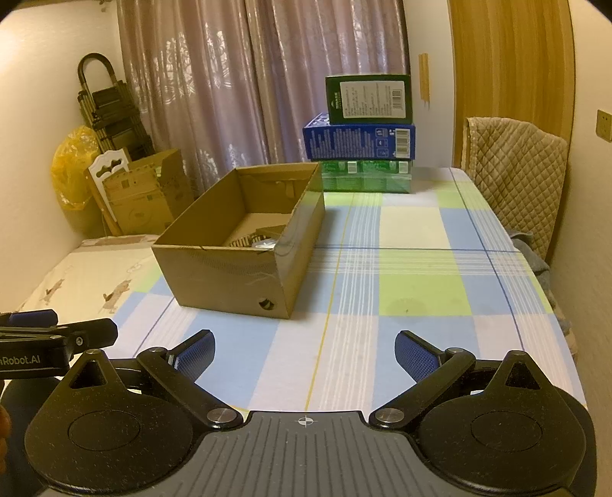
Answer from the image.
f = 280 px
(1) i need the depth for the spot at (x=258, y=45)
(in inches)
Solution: About 49.2 inches
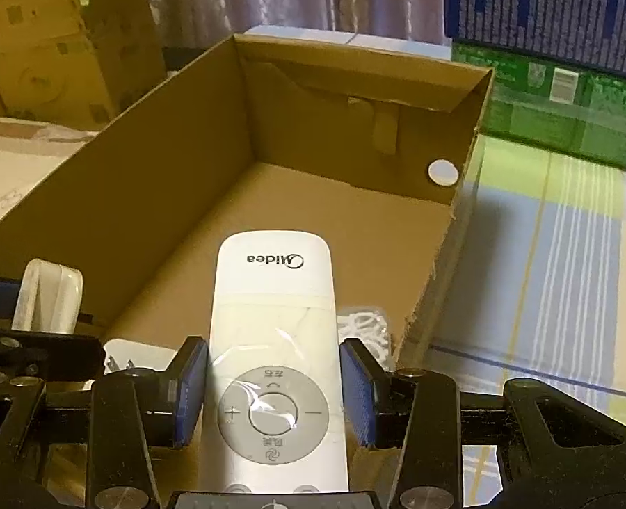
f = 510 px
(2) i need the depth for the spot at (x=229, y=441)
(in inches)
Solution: About 4.9 inches
